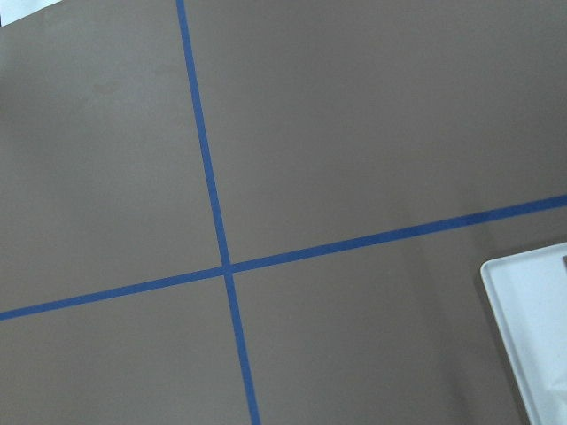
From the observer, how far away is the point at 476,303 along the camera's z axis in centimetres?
37.6

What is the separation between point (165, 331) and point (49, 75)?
362 millimetres

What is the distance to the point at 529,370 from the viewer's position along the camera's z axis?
0.359 metres

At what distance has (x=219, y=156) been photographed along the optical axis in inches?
17.97

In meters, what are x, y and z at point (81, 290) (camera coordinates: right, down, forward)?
(-0.240, 0.090, 0.489)

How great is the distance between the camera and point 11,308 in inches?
20.27

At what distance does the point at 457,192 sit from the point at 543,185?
0.238 ft

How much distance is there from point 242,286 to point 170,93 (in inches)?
9.40

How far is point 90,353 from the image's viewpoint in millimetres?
479

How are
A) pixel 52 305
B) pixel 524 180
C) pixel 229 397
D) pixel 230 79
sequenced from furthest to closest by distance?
pixel 52 305 > pixel 230 79 > pixel 229 397 > pixel 524 180

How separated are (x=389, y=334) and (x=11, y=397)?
1.523 feet

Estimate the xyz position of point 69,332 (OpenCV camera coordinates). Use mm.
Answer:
(-255, 140, 489)

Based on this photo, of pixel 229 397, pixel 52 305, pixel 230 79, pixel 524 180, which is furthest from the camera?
pixel 52 305

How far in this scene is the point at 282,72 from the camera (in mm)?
445

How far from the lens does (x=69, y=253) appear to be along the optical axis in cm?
49.8

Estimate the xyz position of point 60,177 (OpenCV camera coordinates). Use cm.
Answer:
(-27.7, -4.7, 51.1)

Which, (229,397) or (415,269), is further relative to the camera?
(229,397)

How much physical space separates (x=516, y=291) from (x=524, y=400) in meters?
0.094

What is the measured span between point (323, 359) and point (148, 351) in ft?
0.648

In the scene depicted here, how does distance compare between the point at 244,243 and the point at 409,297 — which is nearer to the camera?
the point at 409,297

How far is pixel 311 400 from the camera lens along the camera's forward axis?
408 mm

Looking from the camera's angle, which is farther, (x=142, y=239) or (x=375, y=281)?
(x=142, y=239)

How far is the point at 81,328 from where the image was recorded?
0.485m
